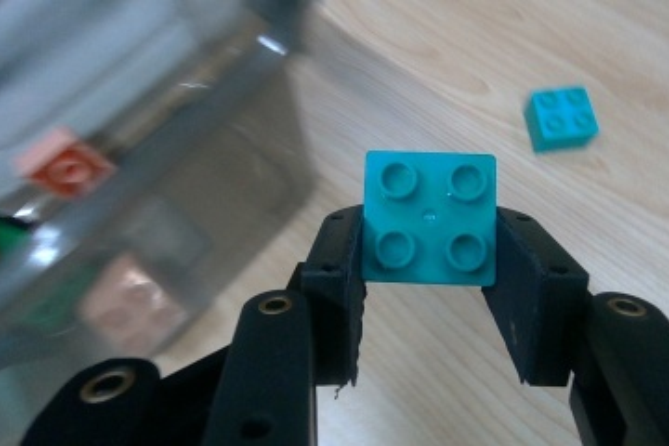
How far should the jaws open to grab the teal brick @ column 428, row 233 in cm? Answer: 3.2 cm
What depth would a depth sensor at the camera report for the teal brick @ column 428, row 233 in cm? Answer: 10.1 cm
